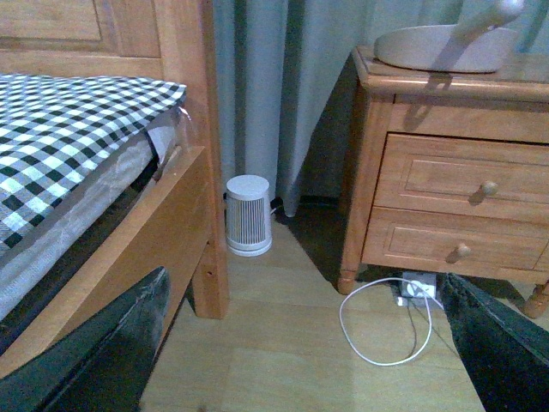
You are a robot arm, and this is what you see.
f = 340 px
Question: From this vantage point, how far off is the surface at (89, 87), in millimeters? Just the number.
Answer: 403

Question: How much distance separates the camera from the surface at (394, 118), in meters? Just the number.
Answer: 0.575

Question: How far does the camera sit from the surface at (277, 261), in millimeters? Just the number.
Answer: 944

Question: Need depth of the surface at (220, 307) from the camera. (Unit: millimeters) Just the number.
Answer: 741

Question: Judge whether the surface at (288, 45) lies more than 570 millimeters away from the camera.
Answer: Yes

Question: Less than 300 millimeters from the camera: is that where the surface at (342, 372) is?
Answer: No

